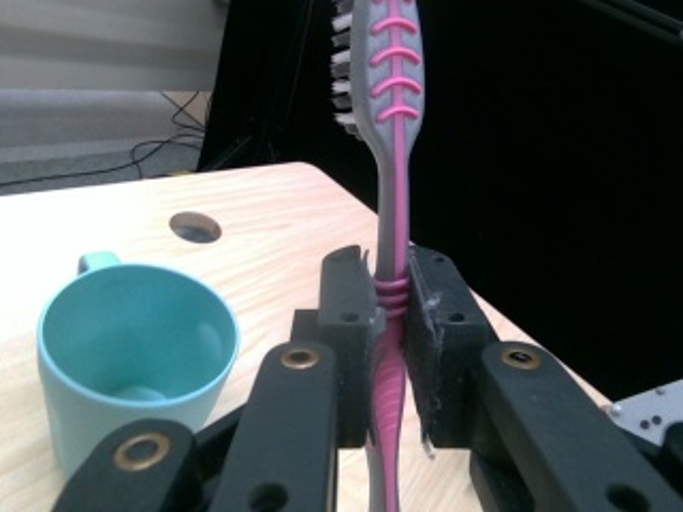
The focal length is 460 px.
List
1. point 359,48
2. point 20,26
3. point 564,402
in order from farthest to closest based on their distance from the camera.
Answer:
point 20,26 → point 359,48 → point 564,402

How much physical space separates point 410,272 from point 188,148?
6.799 feet

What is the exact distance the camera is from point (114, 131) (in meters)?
1.85

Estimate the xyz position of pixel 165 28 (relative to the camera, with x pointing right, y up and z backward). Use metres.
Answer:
(-0.591, 0.763, -1.543)

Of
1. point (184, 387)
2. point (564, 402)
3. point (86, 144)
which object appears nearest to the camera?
point (564, 402)

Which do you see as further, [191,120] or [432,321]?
[191,120]

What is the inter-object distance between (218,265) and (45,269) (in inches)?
5.30

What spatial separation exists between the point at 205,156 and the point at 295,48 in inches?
17.78

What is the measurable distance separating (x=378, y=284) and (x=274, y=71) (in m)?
1.47

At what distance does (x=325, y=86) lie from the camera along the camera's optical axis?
139.4cm

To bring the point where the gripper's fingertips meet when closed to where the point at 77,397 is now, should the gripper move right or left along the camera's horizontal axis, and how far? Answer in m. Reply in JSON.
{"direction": "left", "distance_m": 0.112}

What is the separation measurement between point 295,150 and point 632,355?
1.11 meters

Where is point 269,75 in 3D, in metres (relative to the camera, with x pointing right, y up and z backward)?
(-0.222, 0.560, -1.436)

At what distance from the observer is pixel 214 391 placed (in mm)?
209

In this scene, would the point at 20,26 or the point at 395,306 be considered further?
the point at 20,26

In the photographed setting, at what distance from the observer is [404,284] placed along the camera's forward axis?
0.10m

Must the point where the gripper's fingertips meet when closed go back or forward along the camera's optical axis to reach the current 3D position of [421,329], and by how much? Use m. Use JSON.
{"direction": "back", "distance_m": 0.030}

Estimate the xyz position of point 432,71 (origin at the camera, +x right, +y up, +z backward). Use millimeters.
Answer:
(226, 461, -1156)

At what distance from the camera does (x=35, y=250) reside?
0.35 metres

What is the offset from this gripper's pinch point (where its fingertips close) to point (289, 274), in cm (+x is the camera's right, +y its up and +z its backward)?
(-6.0, -1.0, -33.9)

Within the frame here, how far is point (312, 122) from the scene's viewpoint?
4.801 ft

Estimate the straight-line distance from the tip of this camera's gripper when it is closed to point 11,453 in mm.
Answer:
243

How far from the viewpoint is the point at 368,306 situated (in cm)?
8.2

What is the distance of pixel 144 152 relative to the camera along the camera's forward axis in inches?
72.60

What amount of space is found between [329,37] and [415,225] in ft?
1.96

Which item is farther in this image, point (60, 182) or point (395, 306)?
point (60, 182)

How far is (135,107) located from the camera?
80.58 inches
